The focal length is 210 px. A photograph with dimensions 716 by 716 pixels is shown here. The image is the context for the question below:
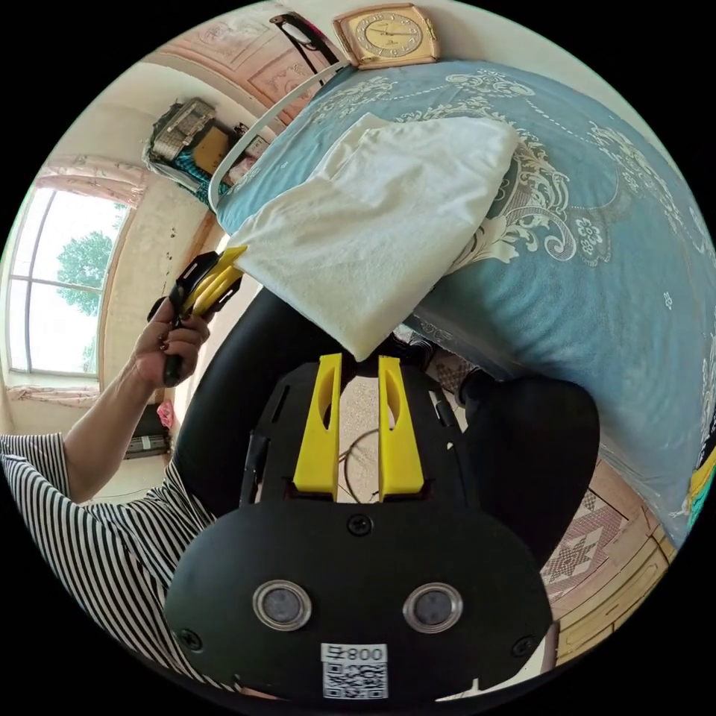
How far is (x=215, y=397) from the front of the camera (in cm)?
19.0

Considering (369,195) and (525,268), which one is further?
(369,195)

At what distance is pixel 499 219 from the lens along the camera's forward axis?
164 mm

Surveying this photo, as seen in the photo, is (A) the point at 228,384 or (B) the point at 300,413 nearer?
(B) the point at 300,413

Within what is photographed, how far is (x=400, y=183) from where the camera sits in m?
0.211

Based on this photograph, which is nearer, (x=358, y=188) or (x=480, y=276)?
(x=480, y=276)

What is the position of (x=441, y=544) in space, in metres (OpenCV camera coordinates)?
(0.021, 0.046, 0.040)

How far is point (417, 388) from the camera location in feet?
0.314

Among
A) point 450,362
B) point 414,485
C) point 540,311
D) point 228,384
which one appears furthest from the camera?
point 450,362

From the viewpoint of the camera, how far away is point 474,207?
0.566 ft

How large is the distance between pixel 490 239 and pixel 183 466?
414 millimetres

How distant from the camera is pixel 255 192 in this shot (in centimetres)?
37.9

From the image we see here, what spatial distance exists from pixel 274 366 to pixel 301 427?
0.144 meters

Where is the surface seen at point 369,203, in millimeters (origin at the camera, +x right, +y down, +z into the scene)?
(12, -199, 215)

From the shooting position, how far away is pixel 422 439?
7.4 centimetres

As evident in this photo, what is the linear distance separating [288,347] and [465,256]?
20.7cm

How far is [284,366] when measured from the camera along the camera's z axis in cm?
20.7

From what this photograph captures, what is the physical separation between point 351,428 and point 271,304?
68.9 centimetres

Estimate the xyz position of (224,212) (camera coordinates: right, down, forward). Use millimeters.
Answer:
(-395, -443, 437)

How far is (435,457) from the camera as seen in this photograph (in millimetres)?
68

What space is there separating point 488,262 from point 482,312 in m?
0.051

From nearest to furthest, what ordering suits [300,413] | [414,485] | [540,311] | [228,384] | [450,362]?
[414,485] → [300,413] → [540,311] → [228,384] → [450,362]

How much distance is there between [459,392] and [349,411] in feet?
1.401
